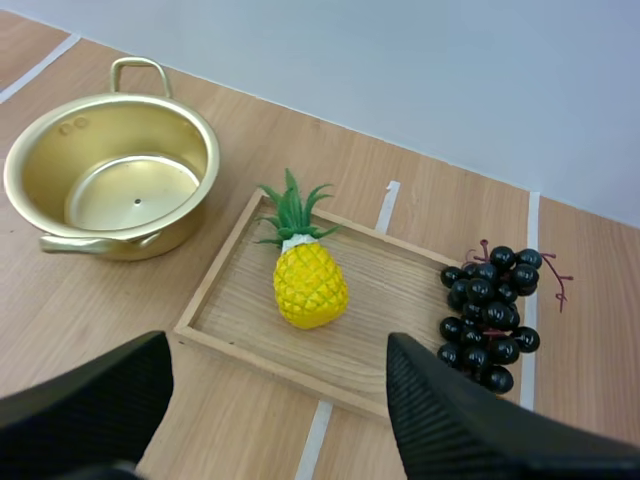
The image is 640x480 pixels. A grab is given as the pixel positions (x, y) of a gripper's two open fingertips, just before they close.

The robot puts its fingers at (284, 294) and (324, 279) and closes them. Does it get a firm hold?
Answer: No

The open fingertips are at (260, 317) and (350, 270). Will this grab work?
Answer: Yes

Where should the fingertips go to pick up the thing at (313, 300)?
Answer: [[262, 263], [335, 255]]

